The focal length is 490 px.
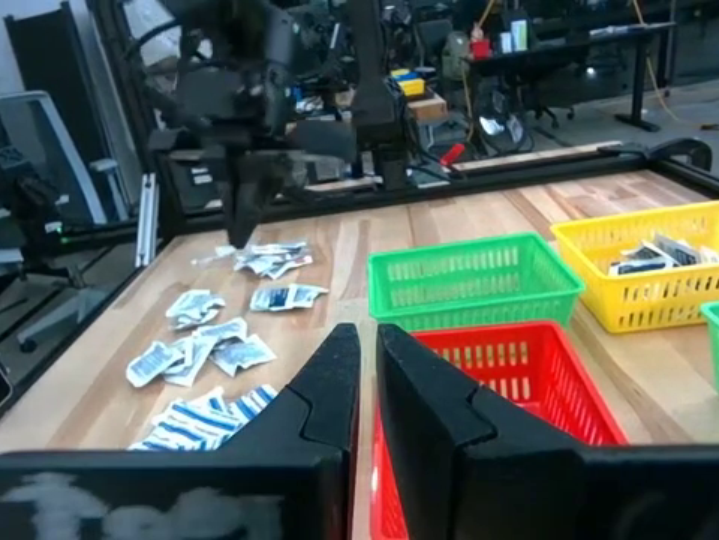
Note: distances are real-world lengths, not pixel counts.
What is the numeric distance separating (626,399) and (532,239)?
0.520ft

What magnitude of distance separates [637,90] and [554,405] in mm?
4415

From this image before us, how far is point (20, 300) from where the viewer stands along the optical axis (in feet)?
8.768

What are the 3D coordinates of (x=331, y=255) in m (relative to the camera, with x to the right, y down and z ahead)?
(-0.036, -0.018, 0.607)

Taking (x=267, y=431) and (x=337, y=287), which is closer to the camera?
(x=267, y=431)

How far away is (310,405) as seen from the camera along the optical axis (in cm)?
6.9

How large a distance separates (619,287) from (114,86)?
675 millimetres

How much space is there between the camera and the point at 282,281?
558 mm

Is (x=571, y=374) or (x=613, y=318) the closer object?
(x=571, y=374)

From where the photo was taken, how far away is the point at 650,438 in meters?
0.291

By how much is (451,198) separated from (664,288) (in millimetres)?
404

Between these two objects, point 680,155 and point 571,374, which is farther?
point 680,155

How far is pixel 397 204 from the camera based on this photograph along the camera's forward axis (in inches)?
29.60

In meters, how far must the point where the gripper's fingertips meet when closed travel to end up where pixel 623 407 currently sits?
0.271

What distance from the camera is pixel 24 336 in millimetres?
2158

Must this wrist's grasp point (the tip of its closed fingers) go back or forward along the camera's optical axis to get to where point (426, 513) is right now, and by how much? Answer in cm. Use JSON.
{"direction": "back", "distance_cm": 3.3}

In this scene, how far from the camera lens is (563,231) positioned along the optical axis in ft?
1.465

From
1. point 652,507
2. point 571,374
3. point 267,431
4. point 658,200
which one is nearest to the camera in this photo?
point 652,507

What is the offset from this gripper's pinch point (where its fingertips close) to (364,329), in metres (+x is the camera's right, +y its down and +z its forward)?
(0.000, 0.035, 0.332)

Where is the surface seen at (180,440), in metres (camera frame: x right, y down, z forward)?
(-0.121, 0.115, 0.320)

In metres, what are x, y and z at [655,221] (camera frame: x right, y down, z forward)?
(0.264, -0.044, 0.448)

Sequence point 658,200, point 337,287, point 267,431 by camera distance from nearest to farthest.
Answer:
point 267,431 < point 337,287 < point 658,200

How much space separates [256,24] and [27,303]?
2888 mm

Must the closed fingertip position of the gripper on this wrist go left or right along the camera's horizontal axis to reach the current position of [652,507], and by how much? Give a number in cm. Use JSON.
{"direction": "right", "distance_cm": 1.7}

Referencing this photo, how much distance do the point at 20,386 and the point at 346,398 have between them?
481 millimetres

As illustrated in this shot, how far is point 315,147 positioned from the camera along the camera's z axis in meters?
0.383

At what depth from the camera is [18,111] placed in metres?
1.693
